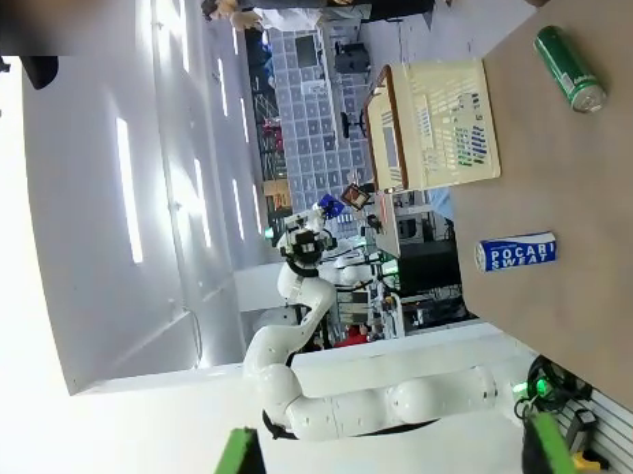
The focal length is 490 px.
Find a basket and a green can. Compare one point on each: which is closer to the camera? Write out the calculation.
Basket: at (427, 108), depth: about 90.5 cm
Green can: at (578, 84), depth: about 53.1 cm
Depths: 53.1 < 90.5
Answer: green can
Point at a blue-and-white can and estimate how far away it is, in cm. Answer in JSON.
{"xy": [536, 247], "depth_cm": 76.2}
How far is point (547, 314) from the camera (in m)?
0.82
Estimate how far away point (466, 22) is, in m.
2.99
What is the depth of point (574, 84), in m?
0.54
